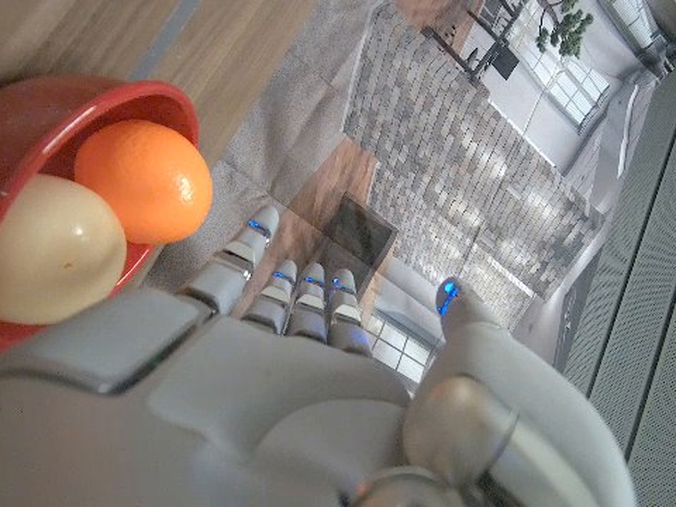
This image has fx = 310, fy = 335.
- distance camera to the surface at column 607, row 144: 0.767 metres
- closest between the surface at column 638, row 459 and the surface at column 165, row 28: The surface at column 165, row 28
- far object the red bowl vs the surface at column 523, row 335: The surface at column 523, row 335
